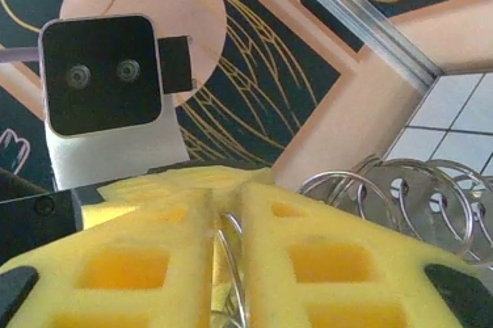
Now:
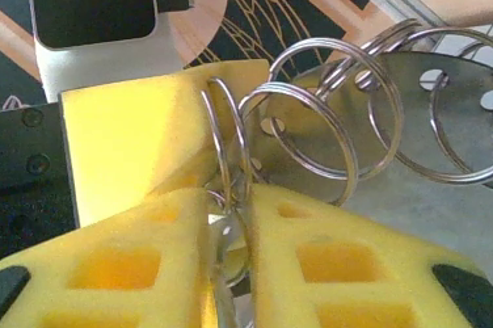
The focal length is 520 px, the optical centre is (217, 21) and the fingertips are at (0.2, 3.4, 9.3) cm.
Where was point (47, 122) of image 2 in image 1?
[59, 209]
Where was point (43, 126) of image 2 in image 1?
[55, 213]
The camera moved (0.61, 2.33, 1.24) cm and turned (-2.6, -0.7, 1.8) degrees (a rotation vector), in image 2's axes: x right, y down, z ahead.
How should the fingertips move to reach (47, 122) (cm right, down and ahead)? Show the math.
Match in image 1: (59, 209)
Lens distortion: small
Corrected for the turn = (59, 209) rotated by (2.6, 0.7, -1.8) degrees = (74, 187)
Shift in y = 187 - 122 = 65 px
Pixels from centre = 187 - 21 = 166 px
Depth = (focal length * move down - pixels from centre * move ahead) / shift = (520 * 2.33 - 166 * 1.24) / 65 = (1211.6 - 205.84) / 65 = 1005.76 / 65 = 15.5 cm
Right of the camera = (x - centre x) * depth / focal length = (47 - 217) * 15.5 / 520 = -5.1 cm
Down from the camera = (y - centre y) * depth / focal length = (122 - 21) * 15.5 / 520 = 3.0 cm
From the fingertips = (right, down, depth) - fingertips = (-5.1, 3.0, 15.5) - (0.2, 3.4, 9.3) = (-5.3, -0.4, 6.2) cm
Would the fingertips close on that exact spot? no
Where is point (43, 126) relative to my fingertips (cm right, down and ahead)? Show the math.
Match in image 1: (55, 213)
Lens distortion: small
Corrected for the turn = (55, 213) rotated by (2.6, 0.7, -1.8) degrees = (70, 191)
Shift in y = 191 - 126 = 65 px
Pixels from centre = 191 - 21 = 170 px
Depth = (focal length * move down - pixels from centre * move ahead) / shift = (520 * 2.33 - 170 * 1.24) / 65 = (1211.6 - 210.8) / 65 = 1000.8 / 65 = 15.4 cm
Right of the camera = (x - centre x) * depth / focal length = (43 - 217) * 15.4 / 520 = -5.2 cm
Down from the camera = (y - centre y) * depth / focal length = (126 - 21) * 15.4 / 520 = 3.1 cm
From the fingertips = (right, down, depth) - fingertips = (-5.2, 3.1, 15.4) - (0.2, 3.4, 9.3) = (-5.4, -0.3, 6.1) cm
Would the fingertips close on that exact spot? no
